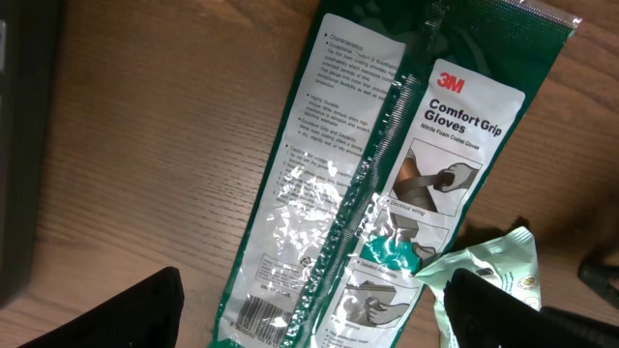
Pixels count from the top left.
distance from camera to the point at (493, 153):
20.0 centimeters
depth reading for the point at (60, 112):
20.8 centimeters
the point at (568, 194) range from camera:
20.9 centimeters
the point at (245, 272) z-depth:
23.5 centimeters
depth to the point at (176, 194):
22.1 centimeters
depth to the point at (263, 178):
21.4 centimeters
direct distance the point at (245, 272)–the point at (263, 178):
7.6 centimeters
